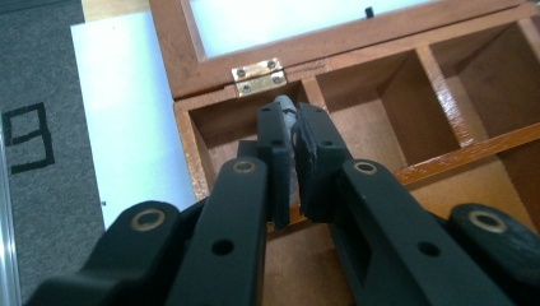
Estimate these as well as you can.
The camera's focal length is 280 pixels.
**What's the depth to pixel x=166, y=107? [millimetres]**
Approximately 180 millimetres.

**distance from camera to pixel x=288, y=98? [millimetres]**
Around 137 millimetres.

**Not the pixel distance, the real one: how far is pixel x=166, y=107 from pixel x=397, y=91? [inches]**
5.8 inches

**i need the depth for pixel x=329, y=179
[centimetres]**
8.5 centimetres.

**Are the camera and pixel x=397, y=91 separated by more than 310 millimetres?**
nope

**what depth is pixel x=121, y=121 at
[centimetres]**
17.6 centimetres or so.

